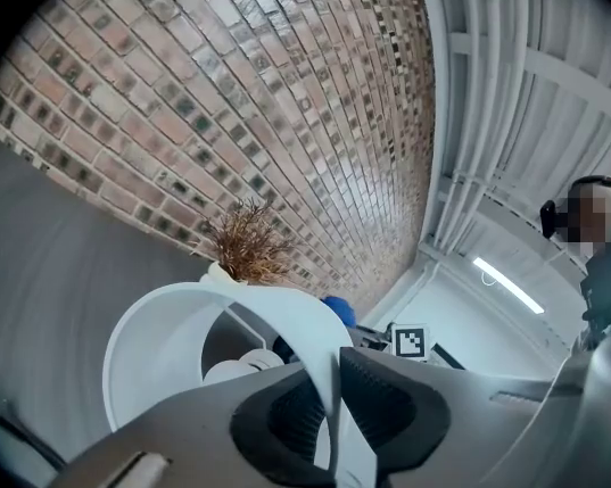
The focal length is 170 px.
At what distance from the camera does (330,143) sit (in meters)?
0.687

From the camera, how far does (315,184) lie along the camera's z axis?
0.767m

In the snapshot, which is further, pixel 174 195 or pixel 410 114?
pixel 410 114

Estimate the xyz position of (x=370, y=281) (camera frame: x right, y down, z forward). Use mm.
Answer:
(805, 465, 2010)

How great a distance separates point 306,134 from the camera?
2.000 ft

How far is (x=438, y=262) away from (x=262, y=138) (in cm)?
304.7

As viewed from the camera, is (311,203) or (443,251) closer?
(311,203)

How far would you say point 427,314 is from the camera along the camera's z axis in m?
2.501

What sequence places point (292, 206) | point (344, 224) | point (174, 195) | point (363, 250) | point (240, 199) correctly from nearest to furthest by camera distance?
point (174, 195) < point (240, 199) < point (292, 206) < point (344, 224) < point (363, 250)

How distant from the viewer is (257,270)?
0.367 metres

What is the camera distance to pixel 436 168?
138.1cm

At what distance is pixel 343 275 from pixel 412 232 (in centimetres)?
129.5

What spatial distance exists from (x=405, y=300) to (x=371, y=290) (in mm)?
1062

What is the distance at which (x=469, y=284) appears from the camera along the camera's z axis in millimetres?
1976

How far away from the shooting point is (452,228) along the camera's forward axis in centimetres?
182.7

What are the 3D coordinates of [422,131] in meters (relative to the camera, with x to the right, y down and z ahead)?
(0.813, -0.848, 0.973)

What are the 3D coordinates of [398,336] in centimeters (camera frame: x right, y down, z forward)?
(15.9, 15.9, 24.5)

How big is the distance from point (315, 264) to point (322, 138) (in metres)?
0.725

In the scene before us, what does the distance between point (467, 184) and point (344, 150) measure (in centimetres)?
146.2

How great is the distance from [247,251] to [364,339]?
293 millimetres

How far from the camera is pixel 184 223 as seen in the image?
0.535m

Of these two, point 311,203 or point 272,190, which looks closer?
point 272,190

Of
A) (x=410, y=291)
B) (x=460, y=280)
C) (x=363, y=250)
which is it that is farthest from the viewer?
(x=410, y=291)
